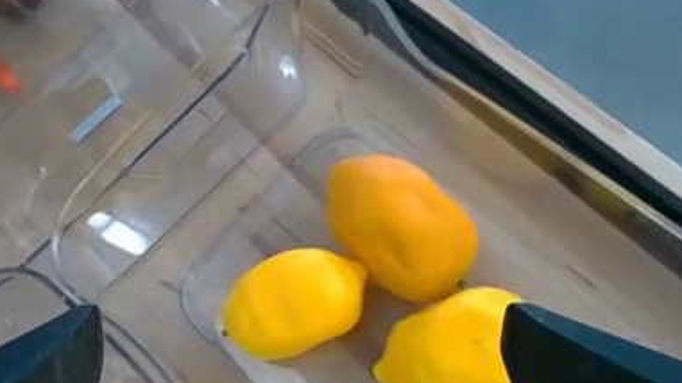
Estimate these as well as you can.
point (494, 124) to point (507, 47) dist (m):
0.050
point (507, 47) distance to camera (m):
0.352
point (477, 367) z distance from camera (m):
0.248
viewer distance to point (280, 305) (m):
0.256
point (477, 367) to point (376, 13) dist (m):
0.216
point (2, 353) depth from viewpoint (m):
0.075
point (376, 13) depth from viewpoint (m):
0.362
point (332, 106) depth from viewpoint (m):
0.351
